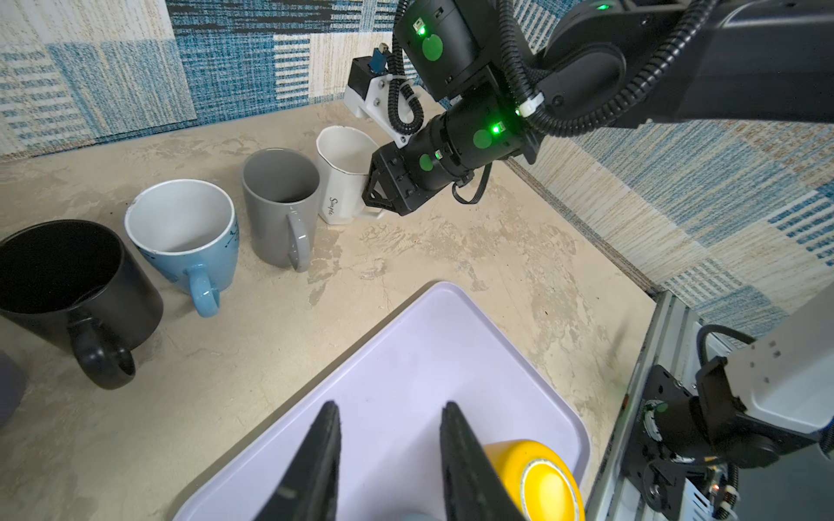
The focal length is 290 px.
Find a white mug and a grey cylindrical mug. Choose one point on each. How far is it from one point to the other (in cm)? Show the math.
White mug: at (345, 147), depth ≈ 39.9 cm
Grey cylindrical mug: at (282, 185), depth ≈ 35.4 cm
Offset across the image ≈ 9.0 cm
Depth offset = 39.9 - 35.4 = 4.5 cm
Distance = √(offset across the image² + depth offset²) = √(9.0² + 4.5²) = 10.1 cm
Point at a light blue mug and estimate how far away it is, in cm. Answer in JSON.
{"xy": [180, 219], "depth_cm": 30.0}
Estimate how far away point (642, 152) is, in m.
0.541
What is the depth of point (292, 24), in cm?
48.9
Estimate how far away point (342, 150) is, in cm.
40.2
